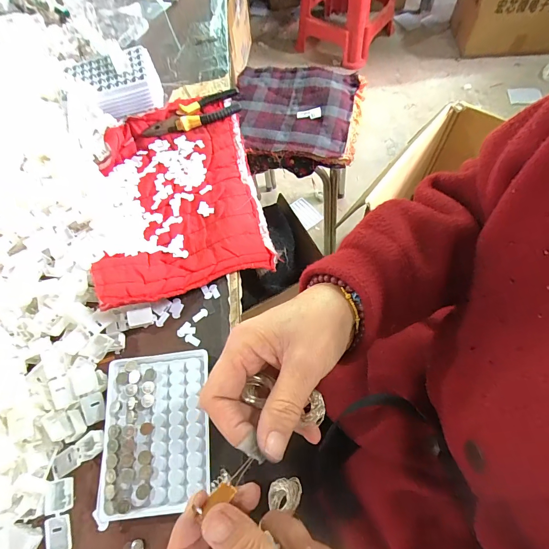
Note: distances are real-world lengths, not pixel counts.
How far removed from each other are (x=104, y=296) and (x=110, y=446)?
0.139m

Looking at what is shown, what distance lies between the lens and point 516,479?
182 millimetres

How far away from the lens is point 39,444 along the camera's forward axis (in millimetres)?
306

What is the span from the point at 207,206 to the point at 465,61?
5.831 feet

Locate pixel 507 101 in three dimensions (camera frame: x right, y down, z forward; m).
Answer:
(0.988, -0.735, 1.423)

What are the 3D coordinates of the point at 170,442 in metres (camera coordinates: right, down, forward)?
(-0.092, 0.149, 0.297)

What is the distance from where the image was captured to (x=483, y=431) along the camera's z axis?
20.6 cm

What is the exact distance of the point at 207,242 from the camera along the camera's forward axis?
15.77 inches

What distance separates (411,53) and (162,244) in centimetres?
190.1

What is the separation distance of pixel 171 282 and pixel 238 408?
203 millimetres

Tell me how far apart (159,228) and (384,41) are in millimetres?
1838

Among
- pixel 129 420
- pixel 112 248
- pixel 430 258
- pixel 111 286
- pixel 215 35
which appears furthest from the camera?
pixel 215 35

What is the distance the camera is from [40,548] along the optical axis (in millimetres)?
284

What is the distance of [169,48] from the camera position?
598 mm

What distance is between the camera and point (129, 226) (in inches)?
16.36

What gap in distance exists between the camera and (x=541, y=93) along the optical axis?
1412 mm

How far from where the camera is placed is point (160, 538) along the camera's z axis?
11.13 inches

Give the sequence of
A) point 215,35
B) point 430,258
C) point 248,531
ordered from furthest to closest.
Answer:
point 215,35 → point 430,258 → point 248,531

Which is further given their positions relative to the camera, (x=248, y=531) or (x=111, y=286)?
(x=111, y=286)

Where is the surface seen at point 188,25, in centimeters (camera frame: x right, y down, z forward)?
(-15.9, -46.2, 62.2)

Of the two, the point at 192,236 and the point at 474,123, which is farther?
the point at 474,123

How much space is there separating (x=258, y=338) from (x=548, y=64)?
1999 mm

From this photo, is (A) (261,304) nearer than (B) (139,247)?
No
